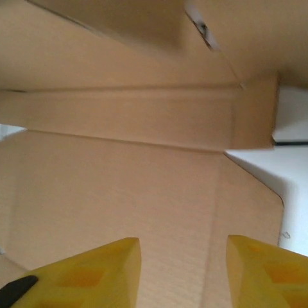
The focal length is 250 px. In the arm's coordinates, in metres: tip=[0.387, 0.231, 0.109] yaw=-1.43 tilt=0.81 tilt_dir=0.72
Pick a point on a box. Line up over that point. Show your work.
Box: pixel (120, 193)
Where the gripper would land: (250, 227)
Offset right in the image ≈ -0.115 m
Offset up in the image ≈ 0.027 m
Image right, in the arm's axes = (cos(yaw), sin(yaw)) = (cos(-1.43), sin(-1.43)) = (0.140, -0.990)
Image up, in the arm's axes = (-sin(yaw), cos(yaw)) = (0.990, 0.140)
Move = offset right · image right + offset up · image up = -0.115 · (0.140, -0.990) + 0.027 · (0.990, 0.140) = (0.011, 0.118) m
Goal = tip + move = (0.387, 0.231) + (0.011, 0.118) = (0.398, 0.349) m
Distance to move = √(0.011² + 0.118²) = 0.119 m
Already lined up (within 0.02 m)? 0.119 ≥ 0.02, so no
